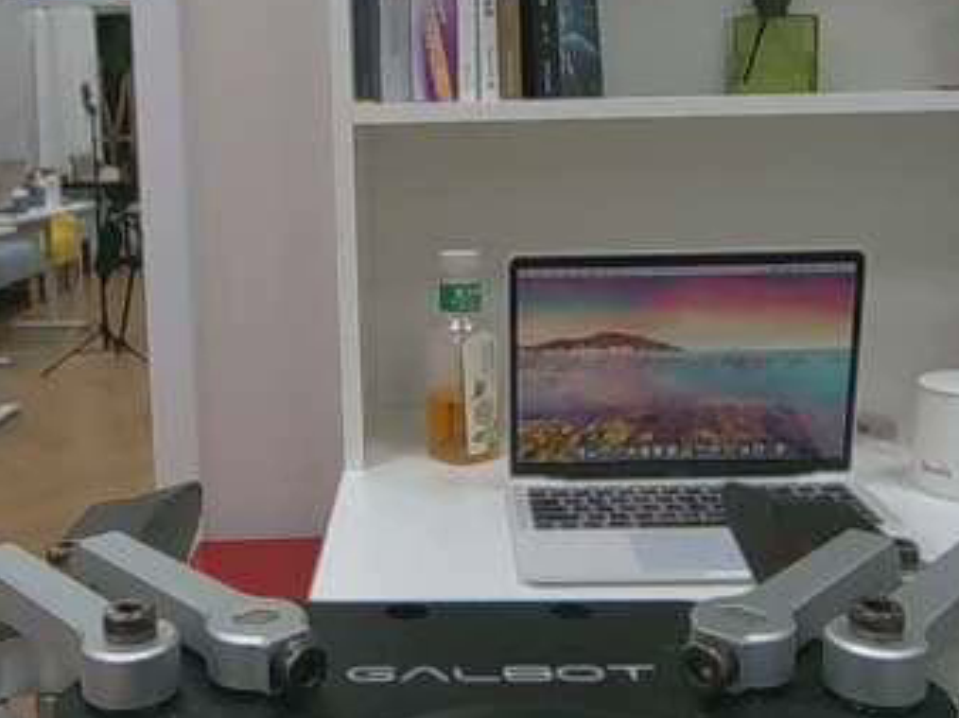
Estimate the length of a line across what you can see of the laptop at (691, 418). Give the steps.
Real size ≈ 29.2 cm
Edges: (510, 421), (851, 416)
Apparent size = sqrt((851 - 510)^2 + (421 - 416)^2) = 341 px
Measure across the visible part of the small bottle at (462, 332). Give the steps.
Real size ≈ 20.4 cm
Edges: (462, 251), (462, 464)
Apparent size = 464 - 251 = 213 px
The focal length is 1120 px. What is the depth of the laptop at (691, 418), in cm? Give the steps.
Depth = focal length * real size / apparent size = 1120 * 29.2 / 341 = 95.9 cm
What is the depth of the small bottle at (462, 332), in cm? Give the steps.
Depth = focal length * real size / apparent size = 1120 * 20.4 / 213 = 107.3 cm
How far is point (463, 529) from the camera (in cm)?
90.1
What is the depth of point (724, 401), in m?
0.967
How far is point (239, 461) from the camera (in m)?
1.322
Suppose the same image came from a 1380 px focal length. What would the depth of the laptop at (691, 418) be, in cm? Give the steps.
Depth = focal length * real size / apparent size = 1380 * 29.2 / 341 = 118.2 cm
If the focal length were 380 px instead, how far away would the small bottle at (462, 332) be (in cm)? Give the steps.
Depth = focal length * real size / apparent size = 380 * 20.4 / 213 = 36.4 cm
